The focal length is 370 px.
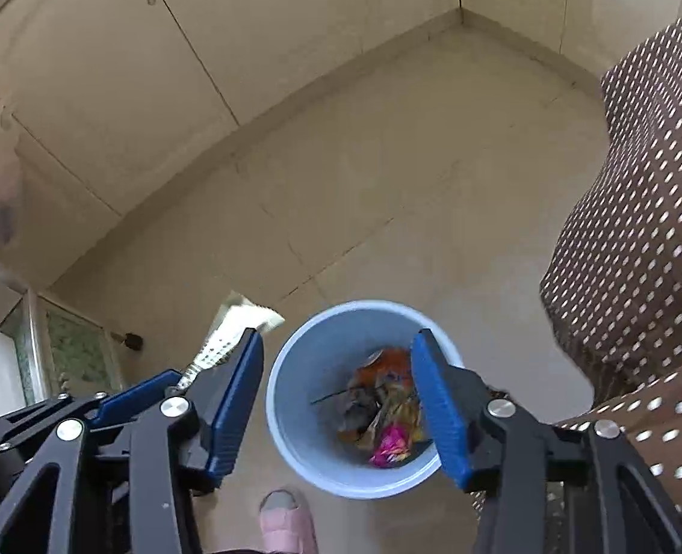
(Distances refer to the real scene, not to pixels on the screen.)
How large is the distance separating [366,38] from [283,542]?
4.122 feet

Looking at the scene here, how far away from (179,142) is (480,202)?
30.50 inches

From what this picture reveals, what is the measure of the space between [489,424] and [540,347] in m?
0.66

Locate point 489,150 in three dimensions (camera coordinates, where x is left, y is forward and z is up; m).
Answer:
(-0.370, 0.831, 0.307)

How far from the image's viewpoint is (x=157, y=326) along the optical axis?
0.86 m

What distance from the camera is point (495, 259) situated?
72.3 centimetres

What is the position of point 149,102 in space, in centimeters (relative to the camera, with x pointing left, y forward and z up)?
(46.5, 74.0, 41.3)

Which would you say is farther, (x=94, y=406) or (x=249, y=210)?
(x=249, y=210)

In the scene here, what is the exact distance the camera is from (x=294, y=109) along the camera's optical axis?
1010 millimetres

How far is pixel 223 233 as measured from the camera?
92.3cm

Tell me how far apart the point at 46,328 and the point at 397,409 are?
648mm

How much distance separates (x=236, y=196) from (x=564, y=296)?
0.87 metres

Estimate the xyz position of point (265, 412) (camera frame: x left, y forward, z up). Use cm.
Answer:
(15.2, 71.1, -27.8)

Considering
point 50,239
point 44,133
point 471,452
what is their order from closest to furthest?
point 471,452 → point 44,133 → point 50,239

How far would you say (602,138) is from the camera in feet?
2.50

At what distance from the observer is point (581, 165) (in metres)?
0.75

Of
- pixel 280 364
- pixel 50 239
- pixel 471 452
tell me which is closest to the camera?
pixel 471 452

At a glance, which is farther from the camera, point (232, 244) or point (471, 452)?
point (232, 244)

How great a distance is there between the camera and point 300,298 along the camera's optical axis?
0.80 m

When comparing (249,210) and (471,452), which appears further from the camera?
(249,210)

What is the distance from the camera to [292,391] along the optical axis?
0.50 m

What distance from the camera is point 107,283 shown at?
965 mm

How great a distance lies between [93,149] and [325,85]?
68.6 centimetres
